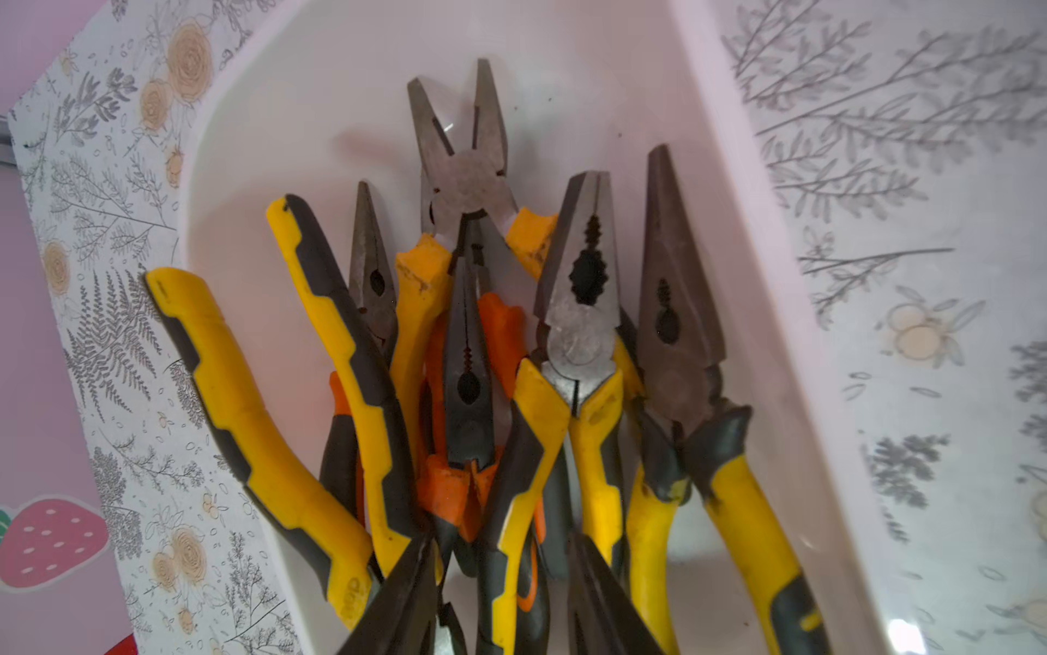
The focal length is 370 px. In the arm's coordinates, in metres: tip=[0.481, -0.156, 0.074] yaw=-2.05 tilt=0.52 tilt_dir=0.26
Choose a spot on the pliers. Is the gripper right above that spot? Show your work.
Pliers: at (692, 424)
Where the gripper would land: (532, 510)
Offset right in the picture ≈ 0.043 m
Offset up in the picture ≈ 0.029 m
Picture right, in the arm's axes = (cos(yaw), sin(yaw)) = (cos(-2.05), sin(-2.05)) = (-0.461, -0.887)
Picture up, in the arm's axes = (-sin(yaw), cos(yaw)) = (0.887, -0.461)
Move = offset right × picture right + offset up × picture up = 0.043 × (-0.461, -0.887) + 0.029 × (0.887, -0.461) = (0.006, -0.052) m
Target = tip + move = (0.481, -0.156) + (0.006, -0.052) = (0.487, -0.208) m
Length of the move = √(0.006² + (-0.052)²) = 0.052 m
Lined up (within 0.02 m)? 0.052 ≥ 0.02, so no
